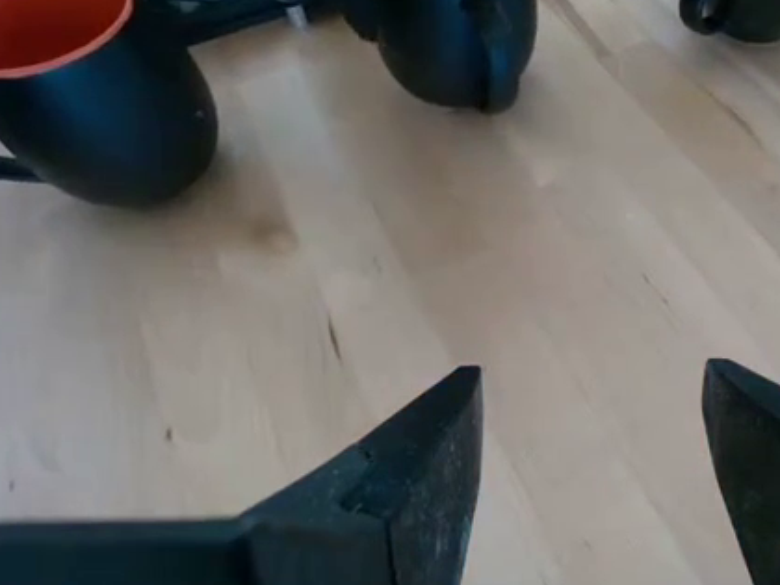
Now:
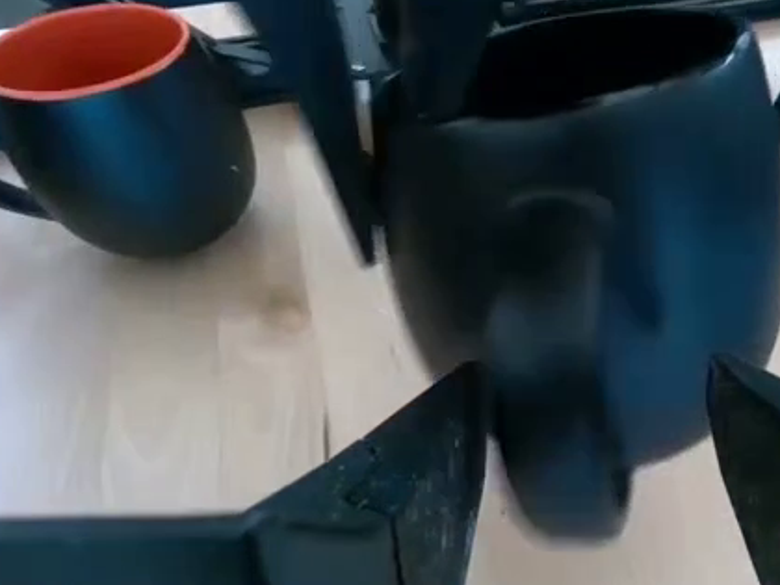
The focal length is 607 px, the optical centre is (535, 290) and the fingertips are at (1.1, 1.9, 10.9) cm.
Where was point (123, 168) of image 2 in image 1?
[100, 129]
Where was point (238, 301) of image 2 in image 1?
[229, 235]
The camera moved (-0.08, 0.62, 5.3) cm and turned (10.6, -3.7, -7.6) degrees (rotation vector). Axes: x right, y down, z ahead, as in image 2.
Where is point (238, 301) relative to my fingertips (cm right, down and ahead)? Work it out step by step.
Same point in image 1: (229, 235)
Lens distortion: small
Corrected for the turn = (229, 235) rotated by (-10.6, 3.7, 7.6) degrees = (280, 311)
Parallax in x = 280 - 238 = 42 px
Pixels from centre = 280 - 535 = -255 px
Depth = (focal length * move right - pixels from centre * move ahead) / parallax = (607 * (-0.08) - (-255) * 5.3) / 42 = (-48.56 - (-1351.5)) / 42 = 1302.94 / 42 = 31.0 cm
Right of the camera = (x - centre x) * depth / focal length = (238 - 535) * 31.0 / 607 = -15.2 cm
Down from the camera = (y - centre y) * depth / focal length = (301 - 290) * 31.0 / 607 = 0.6 cm
From the fingertips = (right, down, depth) - fingertips = (-15.2, 0.6, 31.0) - (1.1, 1.9, 10.9) = (-16.3, -1.3, 20.1) cm
Between the fingers? no
